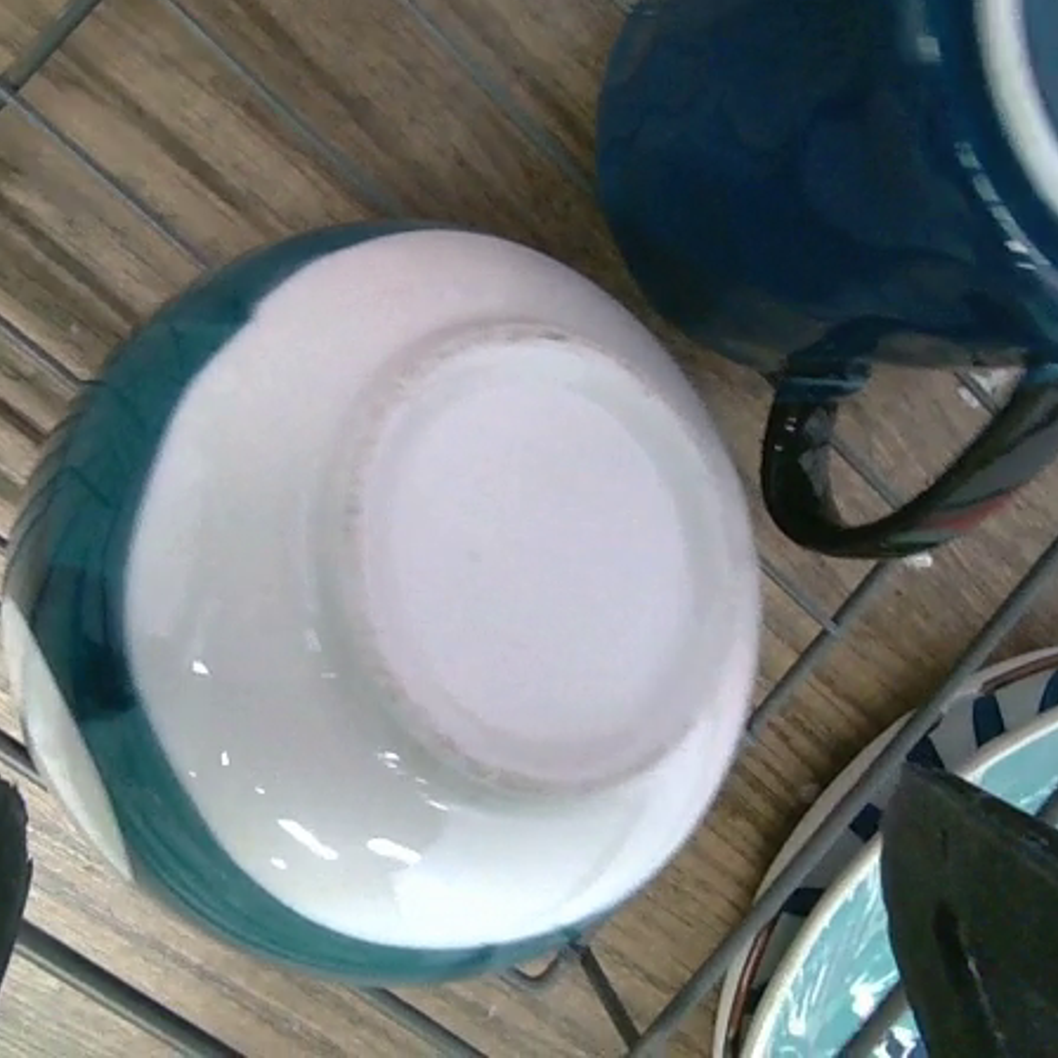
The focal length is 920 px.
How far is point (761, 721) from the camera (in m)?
0.22
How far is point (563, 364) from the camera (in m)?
0.11
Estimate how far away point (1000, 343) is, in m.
0.12
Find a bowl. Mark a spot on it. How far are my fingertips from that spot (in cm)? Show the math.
Where the fingertips would meet: pixel (454, 823), depth ≈ 9.5 cm
Bowl: pixel (383, 584), depth ≈ 9.8 cm
Ahead = object depth - fingertip depth = 9.8 - 9.5 = 0.3 cm
Right of the fingertips ≈ -0.7 cm
Down from the fingertips ≈ -2.5 cm
Distance = √(ahead² + right² + down²) = √(0.3² + (-0.7)² + (-2.5)²) = 2.6 cm
